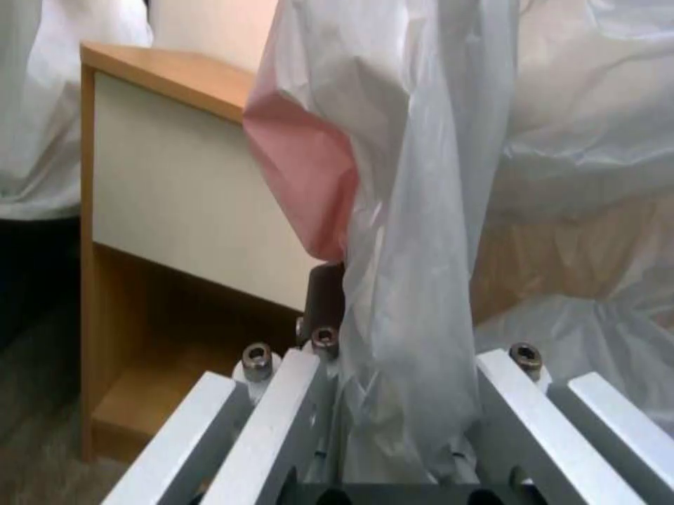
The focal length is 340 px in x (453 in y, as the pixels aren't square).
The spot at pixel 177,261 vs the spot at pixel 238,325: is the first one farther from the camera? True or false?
False
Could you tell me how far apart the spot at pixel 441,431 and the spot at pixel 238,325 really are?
~66.8 centimeters
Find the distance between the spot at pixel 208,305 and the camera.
The depth is 72.8 centimeters.
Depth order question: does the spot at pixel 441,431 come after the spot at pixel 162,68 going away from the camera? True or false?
False
